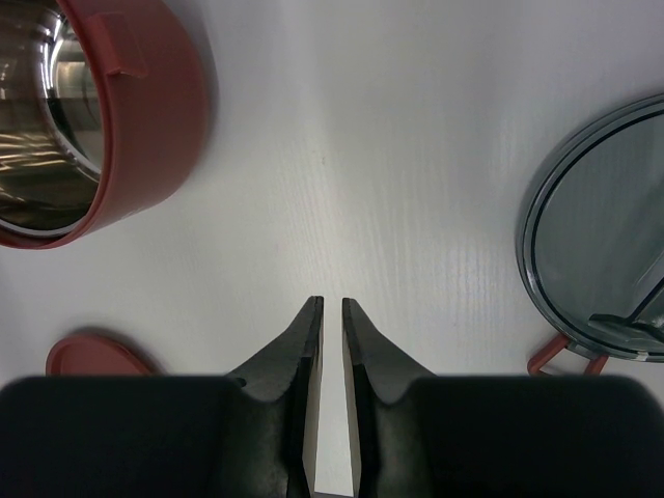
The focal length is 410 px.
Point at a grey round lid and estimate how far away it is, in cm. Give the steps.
Location: (591, 230)
Opposite edges: (590, 125), (590, 349)
Size in the image = 349 - 125 = 224 px
True size ~ 12.4 cm
Distance = focal length * true size / size in the image = 410 * 12.4 / 224 = 22.7 cm
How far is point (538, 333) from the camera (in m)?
0.249
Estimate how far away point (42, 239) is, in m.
0.205
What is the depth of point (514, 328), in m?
0.253
